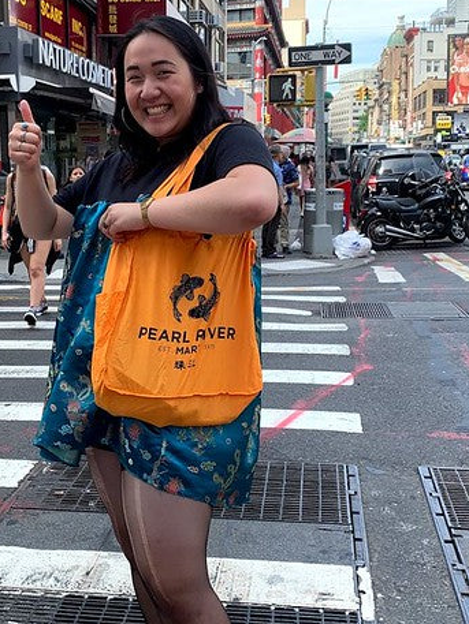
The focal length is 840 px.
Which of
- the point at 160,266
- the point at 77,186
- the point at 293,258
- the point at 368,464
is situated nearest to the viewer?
the point at 160,266

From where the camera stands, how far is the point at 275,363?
7313mm

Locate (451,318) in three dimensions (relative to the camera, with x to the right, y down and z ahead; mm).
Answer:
(2326, 65, 9285)

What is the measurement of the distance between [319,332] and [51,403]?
21.4 feet

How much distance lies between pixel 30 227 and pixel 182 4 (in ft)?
113

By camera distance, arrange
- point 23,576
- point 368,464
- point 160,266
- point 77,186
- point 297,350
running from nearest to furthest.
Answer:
point 160,266, point 77,186, point 23,576, point 368,464, point 297,350

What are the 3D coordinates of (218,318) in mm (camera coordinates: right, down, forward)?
(-40, 16, 2018)

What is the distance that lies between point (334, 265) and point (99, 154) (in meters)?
11.2

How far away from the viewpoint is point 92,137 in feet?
76.0

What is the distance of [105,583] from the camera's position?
11.5 ft

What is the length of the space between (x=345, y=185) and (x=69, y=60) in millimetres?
6391

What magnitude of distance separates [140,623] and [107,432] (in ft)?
4.18

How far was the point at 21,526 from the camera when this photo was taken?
4.01 metres

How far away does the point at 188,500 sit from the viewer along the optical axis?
2065 millimetres

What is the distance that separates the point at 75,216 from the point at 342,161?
140 feet

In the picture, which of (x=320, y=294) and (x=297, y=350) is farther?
(x=320, y=294)

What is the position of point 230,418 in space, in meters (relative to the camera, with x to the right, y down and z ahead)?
(-0.01, 0.26, 2.07)

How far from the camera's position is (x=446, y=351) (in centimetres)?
772

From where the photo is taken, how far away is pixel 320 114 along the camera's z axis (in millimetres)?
15514

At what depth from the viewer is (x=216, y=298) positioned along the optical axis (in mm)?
2015

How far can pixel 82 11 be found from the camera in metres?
20.3

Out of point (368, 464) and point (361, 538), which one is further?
point (368, 464)
